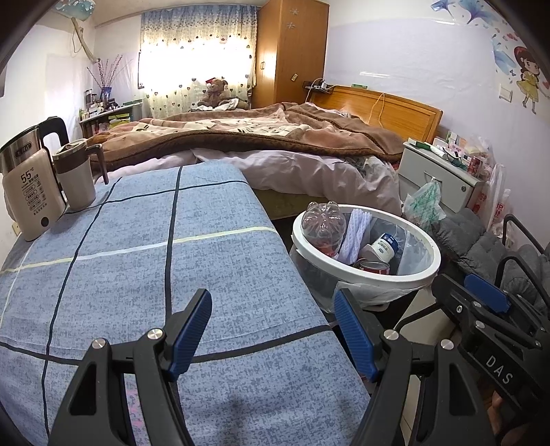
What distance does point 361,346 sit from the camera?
0.232 ft

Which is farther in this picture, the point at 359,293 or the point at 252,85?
the point at 252,85

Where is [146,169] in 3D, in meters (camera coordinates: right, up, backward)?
(-0.374, 0.201, -0.533)

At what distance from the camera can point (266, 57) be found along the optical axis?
1.703 meters

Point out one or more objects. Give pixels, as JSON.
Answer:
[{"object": "curtained window", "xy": [196, 65]}]

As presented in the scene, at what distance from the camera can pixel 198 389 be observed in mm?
122

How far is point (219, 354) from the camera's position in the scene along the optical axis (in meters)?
0.149

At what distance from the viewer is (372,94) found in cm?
119.6

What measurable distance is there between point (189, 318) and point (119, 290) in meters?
0.168

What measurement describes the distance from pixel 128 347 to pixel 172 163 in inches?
24.65

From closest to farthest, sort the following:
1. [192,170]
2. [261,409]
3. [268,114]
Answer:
[261,409]
[192,170]
[268,114]

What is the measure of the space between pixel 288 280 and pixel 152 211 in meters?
0.240

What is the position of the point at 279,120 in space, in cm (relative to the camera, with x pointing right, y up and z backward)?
(6.1, 93.8, -153.9)

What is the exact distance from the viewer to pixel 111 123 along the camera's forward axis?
1.559 metres

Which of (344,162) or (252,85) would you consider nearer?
(344,162)

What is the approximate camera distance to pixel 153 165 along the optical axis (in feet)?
1.789

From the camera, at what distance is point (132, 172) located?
519 mm

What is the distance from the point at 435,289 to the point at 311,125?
4.674 ft
